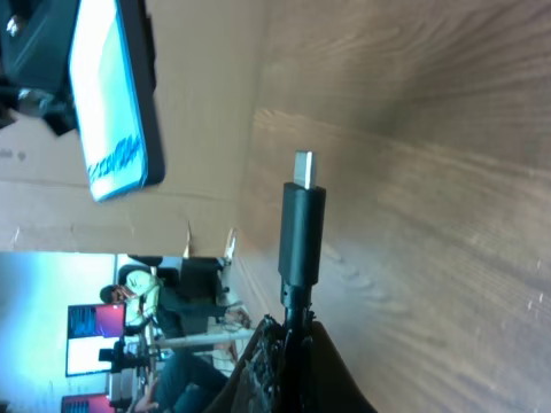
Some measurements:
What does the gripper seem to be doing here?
Holding a cable connector, perhaps to plug it in
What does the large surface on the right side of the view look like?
Brown with a wood grain
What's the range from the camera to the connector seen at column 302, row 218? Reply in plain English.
By my estimate, the connector seen at column 302, row 218 is 0.3 feet from the camera.
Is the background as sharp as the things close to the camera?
No, the background is blurry, and the area at the lower left looks bright and washed out.
